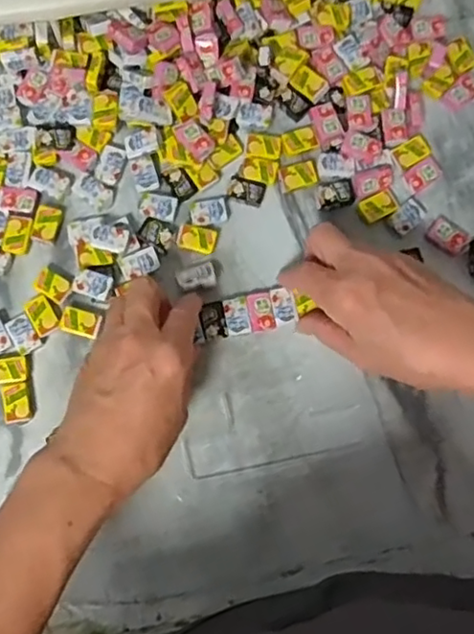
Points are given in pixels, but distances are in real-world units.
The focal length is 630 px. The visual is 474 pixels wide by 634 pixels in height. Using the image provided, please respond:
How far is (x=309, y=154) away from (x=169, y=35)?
0.432 feet

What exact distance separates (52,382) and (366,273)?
0.221m

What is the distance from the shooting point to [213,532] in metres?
0.425

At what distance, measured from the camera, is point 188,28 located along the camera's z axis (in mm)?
437

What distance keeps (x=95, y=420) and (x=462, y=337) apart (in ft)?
0.660

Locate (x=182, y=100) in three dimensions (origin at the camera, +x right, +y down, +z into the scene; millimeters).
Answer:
(-39, -154, 436)

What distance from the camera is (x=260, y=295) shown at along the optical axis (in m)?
0.440

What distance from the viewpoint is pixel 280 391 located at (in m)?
0.438

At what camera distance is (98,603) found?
16.38 inches

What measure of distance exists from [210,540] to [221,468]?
0.152 feet

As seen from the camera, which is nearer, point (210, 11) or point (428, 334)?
point (428, 334)

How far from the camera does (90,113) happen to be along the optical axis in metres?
0.439

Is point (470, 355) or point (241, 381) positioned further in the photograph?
point (241, 381)

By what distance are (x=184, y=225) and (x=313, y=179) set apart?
99mm

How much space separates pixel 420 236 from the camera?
0.460m

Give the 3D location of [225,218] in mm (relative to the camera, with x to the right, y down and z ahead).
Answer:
(-8, -71, 448)

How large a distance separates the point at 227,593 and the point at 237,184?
0.277 m

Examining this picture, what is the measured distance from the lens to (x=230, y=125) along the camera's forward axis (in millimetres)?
450

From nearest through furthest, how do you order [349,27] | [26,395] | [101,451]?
[101,451] → [26,395] → [349,27]

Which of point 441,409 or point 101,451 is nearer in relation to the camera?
point 101,451

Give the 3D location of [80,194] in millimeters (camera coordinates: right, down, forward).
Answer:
(-112, -88, 439)

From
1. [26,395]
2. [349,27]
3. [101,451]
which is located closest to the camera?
[101,451]

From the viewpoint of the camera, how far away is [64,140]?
1.425ft
